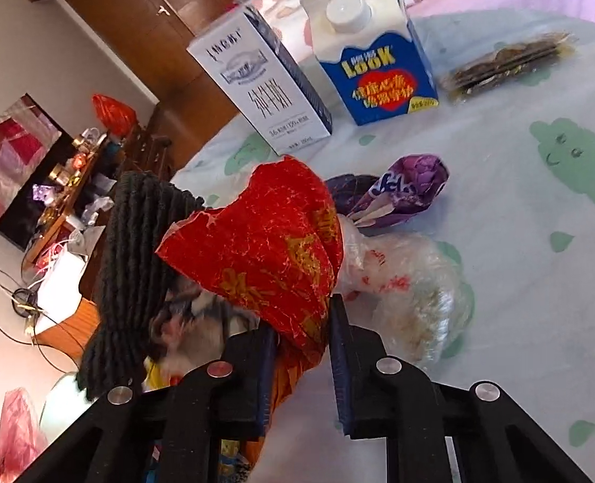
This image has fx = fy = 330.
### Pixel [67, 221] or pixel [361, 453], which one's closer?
pixel [361, 453]

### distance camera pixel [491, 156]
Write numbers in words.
seventeen centimetres

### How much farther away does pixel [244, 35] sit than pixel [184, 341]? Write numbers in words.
six centimetres

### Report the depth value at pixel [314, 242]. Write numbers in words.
eleven centimetres

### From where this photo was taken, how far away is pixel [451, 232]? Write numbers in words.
sixteen centimetres

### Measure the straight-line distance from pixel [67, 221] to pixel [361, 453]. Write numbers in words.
one hundred thirty-seven centimetres

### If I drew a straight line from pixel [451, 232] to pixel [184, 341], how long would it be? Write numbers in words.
fourteen centimetres

